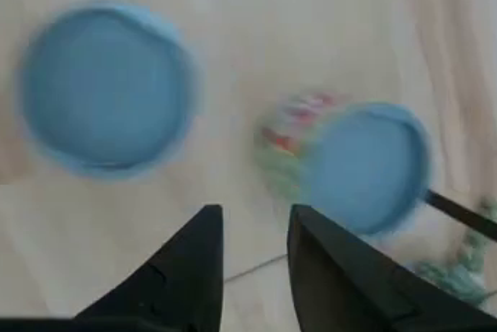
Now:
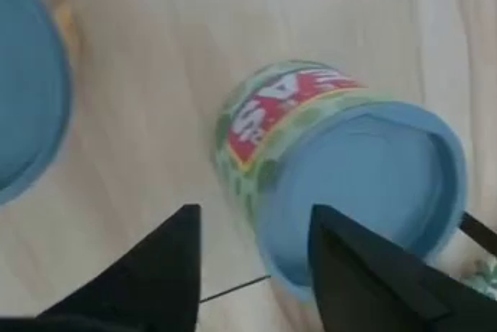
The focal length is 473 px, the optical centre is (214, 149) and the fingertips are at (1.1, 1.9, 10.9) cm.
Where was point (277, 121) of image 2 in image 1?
[305, 121]
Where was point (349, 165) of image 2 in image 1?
[355, 150]
